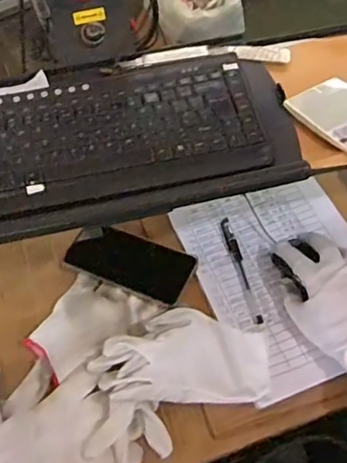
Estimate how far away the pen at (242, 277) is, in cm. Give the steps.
Opposite edges: (222, 219), (260, 325)
Actual span across the line of sight ≈ 14.3 cm
Span in the image = √((260 - 222)² + (325 - 219)²) = 113 px
Focal length ≈ 540 px
Depth = focal length × actual span / span in the image = 540 × 14.3 / 113 = 68.3 cm
